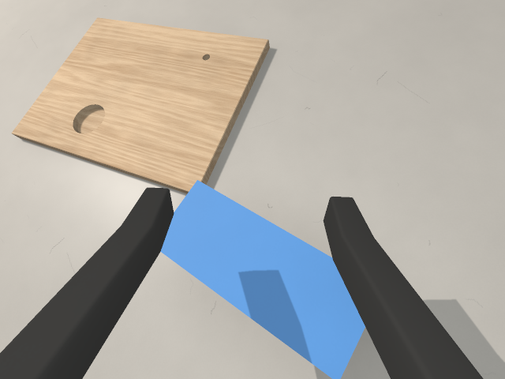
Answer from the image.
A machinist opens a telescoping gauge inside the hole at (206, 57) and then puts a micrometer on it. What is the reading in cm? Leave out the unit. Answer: 0.7
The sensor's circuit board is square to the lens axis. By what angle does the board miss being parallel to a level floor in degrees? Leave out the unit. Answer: 24
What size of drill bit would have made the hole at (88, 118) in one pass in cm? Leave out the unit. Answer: 3.0
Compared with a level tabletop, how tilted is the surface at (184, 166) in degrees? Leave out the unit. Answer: 0
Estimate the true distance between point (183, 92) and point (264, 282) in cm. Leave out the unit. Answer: 16.5
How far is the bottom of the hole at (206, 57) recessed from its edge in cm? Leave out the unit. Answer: 0.4
